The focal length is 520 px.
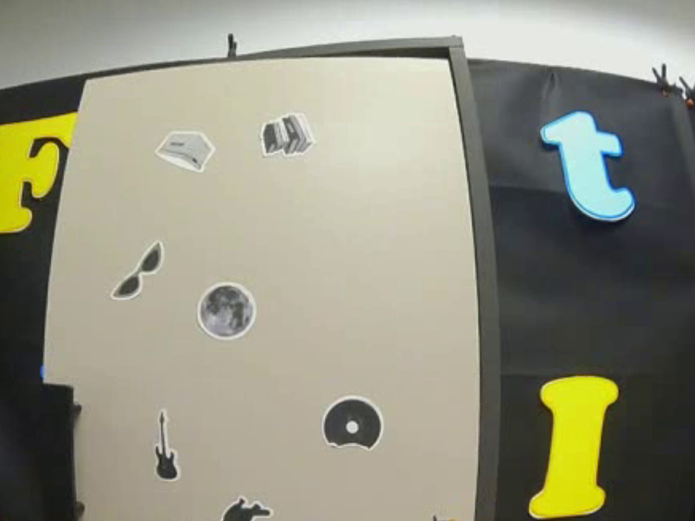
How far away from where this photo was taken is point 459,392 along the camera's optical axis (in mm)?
372

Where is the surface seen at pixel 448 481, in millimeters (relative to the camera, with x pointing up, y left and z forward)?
(-190, -81, 352)

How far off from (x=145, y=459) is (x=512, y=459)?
741mm

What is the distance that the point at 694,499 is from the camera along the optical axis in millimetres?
833

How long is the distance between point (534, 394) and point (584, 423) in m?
0.13

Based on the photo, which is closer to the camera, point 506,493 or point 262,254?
point 262,254

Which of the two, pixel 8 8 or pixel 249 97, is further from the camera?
pixel 8 8

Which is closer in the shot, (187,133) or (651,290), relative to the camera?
(187,133)

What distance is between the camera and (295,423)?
377 mm

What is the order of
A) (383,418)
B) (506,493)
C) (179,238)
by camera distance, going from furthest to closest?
(506,493) > (179,238) > (383,418)

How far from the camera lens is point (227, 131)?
0.46 metres

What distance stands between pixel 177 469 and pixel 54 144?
971 mm

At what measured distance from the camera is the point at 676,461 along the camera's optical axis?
858 mm

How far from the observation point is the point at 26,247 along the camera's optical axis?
0.93 metres

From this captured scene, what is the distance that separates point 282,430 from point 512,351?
0.66m

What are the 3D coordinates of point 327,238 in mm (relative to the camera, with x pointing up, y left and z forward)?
(21, 16, 420)

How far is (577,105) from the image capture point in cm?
108.0

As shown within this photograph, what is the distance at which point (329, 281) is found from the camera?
0.41 metres

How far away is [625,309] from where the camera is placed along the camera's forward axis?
0.94 meters

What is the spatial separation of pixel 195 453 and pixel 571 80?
47.87 inches

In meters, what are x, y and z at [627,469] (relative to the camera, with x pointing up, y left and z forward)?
(-0.468, -0.593, 0.862)

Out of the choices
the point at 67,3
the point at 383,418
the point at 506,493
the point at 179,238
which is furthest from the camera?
the point at 67,3

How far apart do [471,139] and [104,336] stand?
0.38 meters
